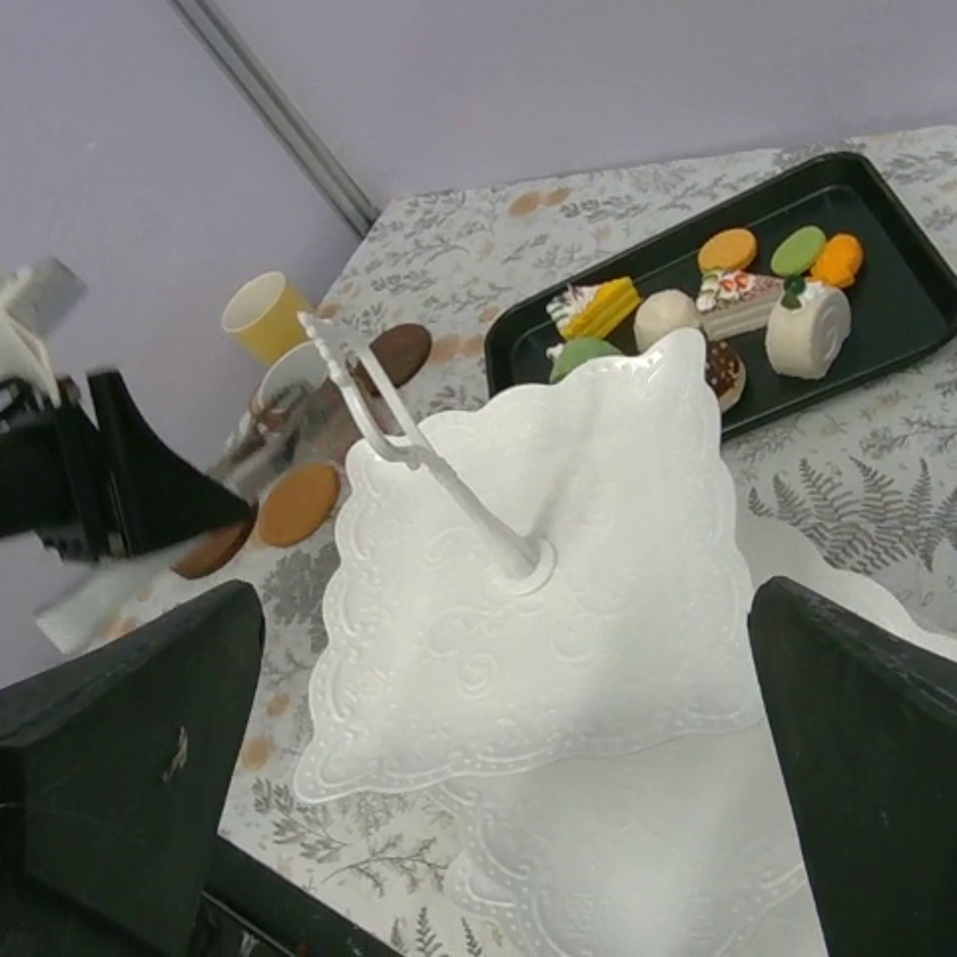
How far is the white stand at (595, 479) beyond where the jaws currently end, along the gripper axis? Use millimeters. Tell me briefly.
The axial distance from the jaws to the white stand at (595, 479) is 105 millimeters.

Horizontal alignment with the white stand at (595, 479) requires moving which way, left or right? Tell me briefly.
In this image, the white stand at (595, 479) sits on the gripper's right.

